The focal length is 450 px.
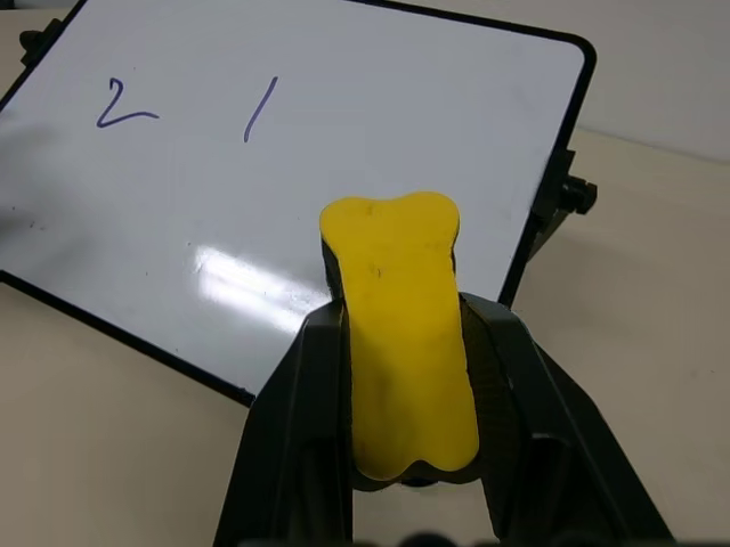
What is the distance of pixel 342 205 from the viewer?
11.1 centimetres

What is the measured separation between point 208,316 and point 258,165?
7.2 cm

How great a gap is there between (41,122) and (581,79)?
265 millimetres

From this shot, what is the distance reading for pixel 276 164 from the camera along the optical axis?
0.202 meters

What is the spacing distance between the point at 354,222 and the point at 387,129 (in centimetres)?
10.8

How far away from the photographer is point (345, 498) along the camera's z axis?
0.217 feet

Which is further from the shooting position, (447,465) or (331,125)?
(331,125)

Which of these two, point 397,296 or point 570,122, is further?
point 570,122

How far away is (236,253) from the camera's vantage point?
18.8cm

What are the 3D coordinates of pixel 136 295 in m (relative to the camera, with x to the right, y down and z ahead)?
(-0.092, 0.009, 0.186)

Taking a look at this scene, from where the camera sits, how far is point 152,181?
208mm

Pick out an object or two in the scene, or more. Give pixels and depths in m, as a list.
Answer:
- board [285, 171]: 0.200 m
- eraser [400, 296]: 0.096 m

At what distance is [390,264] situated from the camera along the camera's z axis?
101mm

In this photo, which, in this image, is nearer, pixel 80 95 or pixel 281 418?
pixel 281 418

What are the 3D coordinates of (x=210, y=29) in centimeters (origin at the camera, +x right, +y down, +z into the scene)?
(-8.0, -13.1, 24.0)

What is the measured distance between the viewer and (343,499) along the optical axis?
0.215ft

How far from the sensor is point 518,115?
7.65 inches

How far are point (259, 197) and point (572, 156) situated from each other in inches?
5.24
